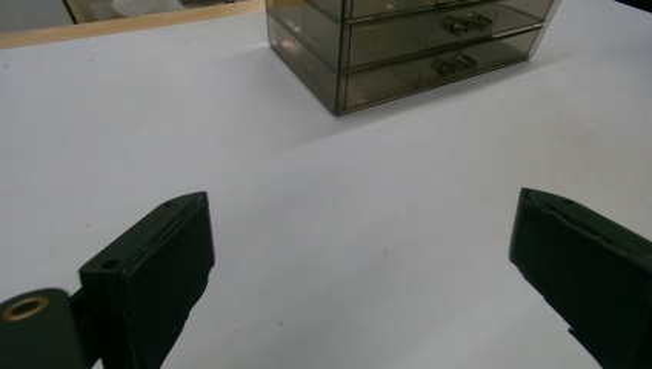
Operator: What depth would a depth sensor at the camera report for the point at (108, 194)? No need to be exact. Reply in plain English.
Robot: Depth: 8 in.
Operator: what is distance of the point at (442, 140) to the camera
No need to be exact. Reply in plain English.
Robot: It's roughly 10 in from the lens.
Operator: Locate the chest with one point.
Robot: (408, 46)
